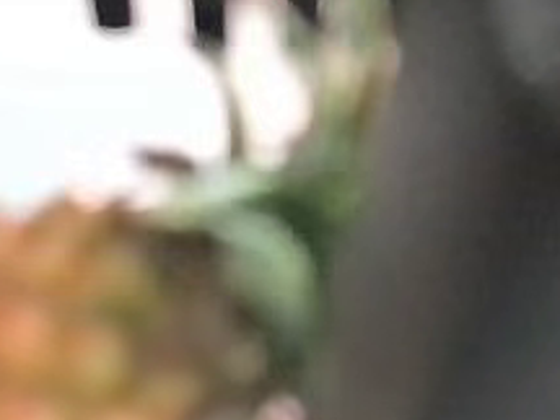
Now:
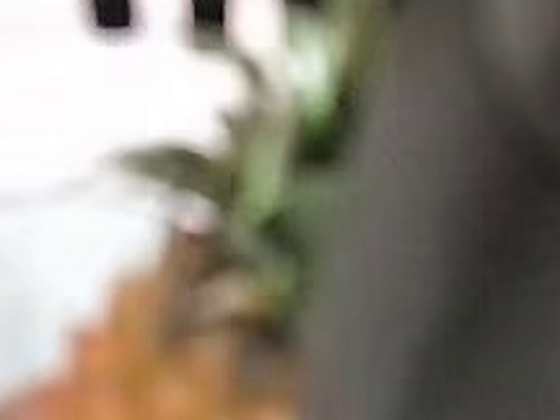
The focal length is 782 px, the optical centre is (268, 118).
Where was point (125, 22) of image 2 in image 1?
on the gripper
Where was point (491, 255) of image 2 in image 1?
on the gripper
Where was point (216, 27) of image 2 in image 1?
on the gripper
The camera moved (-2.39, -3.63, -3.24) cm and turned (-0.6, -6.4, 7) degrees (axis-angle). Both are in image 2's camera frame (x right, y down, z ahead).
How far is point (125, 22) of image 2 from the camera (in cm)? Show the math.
In image 1: it moves with the camera, so can't triangulate
Depth ≈ 17.3 cm
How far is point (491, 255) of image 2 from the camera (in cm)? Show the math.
In image 1: it moves with the camera, so can't triangulate
Depth ≈ 6.1 cm
